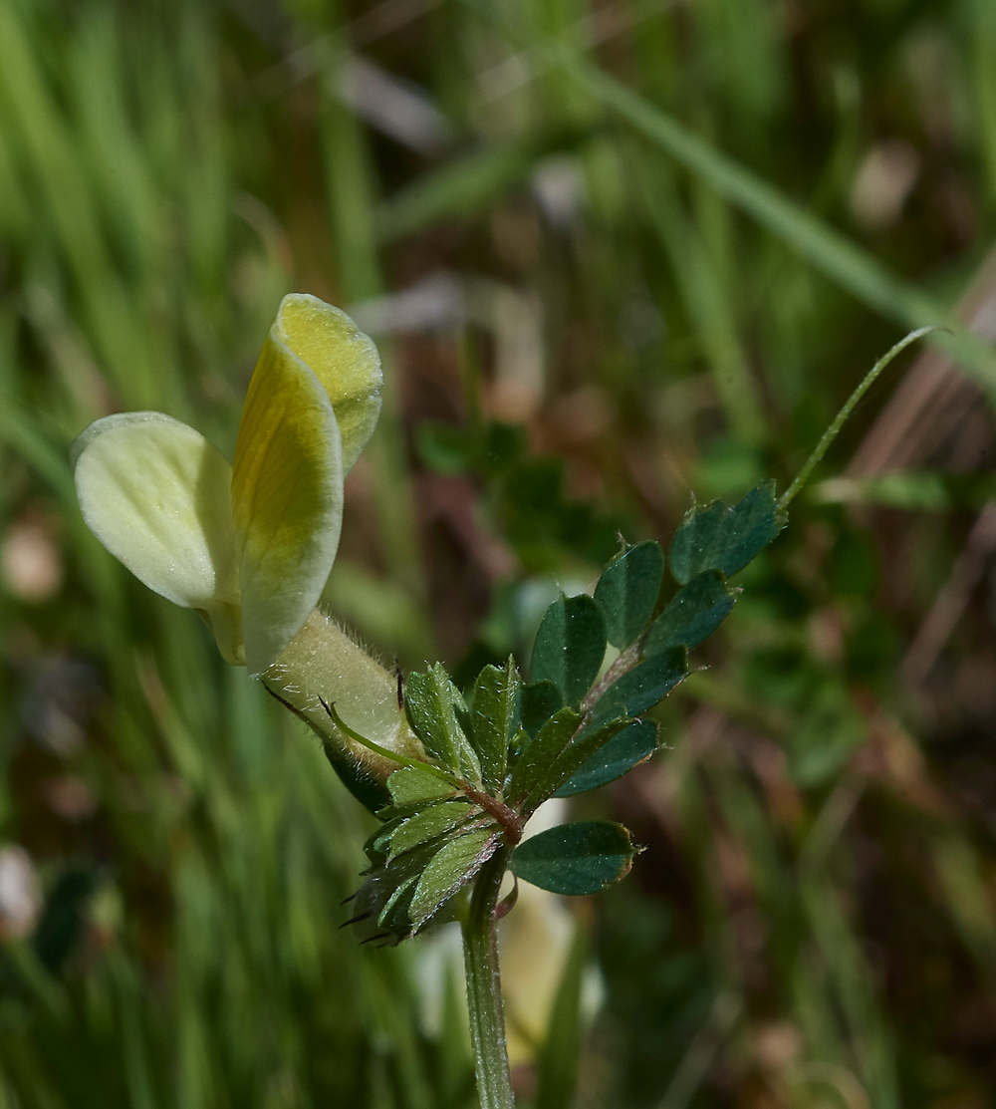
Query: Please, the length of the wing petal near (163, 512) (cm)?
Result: about 1.6 centimetres
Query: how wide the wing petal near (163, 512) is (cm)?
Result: about 0.8 centimetres
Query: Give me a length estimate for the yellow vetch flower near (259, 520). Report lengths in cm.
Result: about 2.7 centimetres
